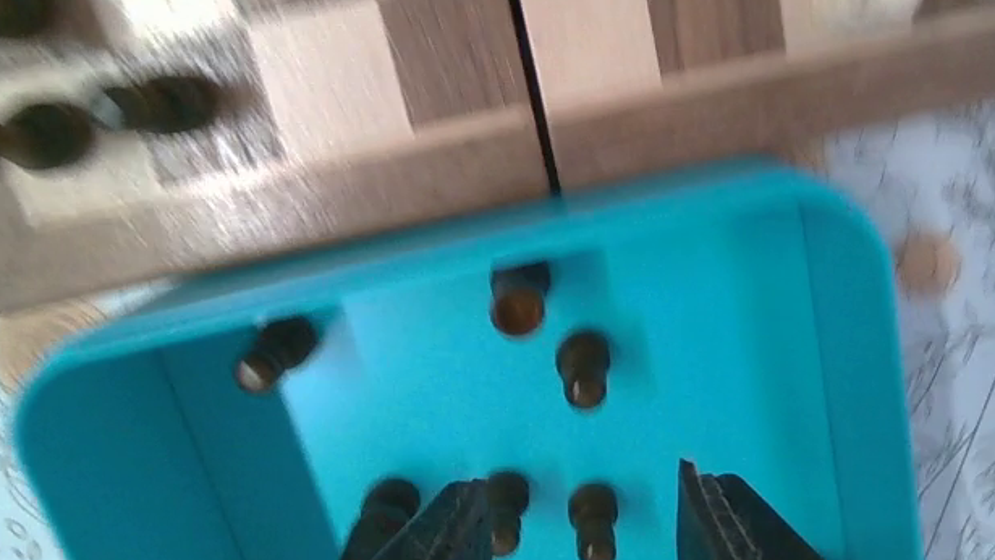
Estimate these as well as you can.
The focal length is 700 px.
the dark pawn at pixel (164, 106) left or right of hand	left
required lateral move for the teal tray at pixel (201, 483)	left
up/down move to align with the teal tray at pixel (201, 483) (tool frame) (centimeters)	7.0 down
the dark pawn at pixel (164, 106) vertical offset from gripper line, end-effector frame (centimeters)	4.1 up
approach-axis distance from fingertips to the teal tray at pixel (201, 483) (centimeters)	8.0
